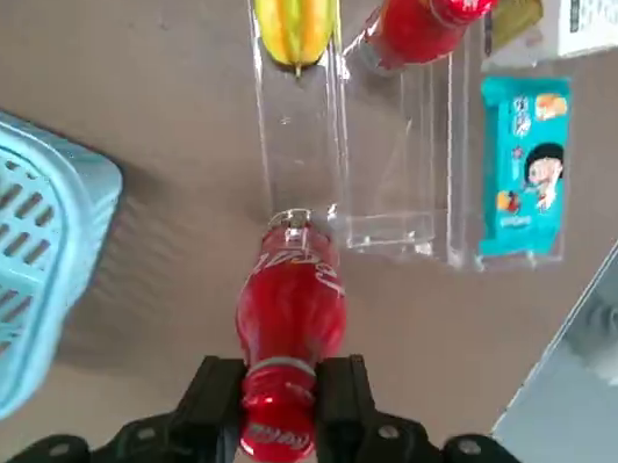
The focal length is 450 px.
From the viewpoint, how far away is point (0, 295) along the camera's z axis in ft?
1.51

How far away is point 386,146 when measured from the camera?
47.5 centimetres

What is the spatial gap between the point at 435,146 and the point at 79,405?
514mm

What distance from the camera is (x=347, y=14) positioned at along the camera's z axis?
44.1cm

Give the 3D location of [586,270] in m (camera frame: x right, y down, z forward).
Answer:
(0.323, 0.046, 0.516)

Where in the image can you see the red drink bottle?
(290, 318)

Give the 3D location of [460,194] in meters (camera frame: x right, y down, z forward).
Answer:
(0.109, -0.027, 0.322)

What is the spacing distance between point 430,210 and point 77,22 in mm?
404

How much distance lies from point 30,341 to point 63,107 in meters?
0.25

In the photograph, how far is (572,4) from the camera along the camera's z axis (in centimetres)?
21.3

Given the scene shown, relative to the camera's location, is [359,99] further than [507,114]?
Yes

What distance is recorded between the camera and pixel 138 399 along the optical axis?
1.773 ft

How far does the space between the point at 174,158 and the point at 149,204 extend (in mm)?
58

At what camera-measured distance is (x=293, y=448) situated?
0.394 feet

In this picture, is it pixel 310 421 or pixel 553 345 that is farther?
pixel 553 345

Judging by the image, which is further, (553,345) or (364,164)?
(553,345)

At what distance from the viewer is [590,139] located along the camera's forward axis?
0.48 m

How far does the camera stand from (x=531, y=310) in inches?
20.75
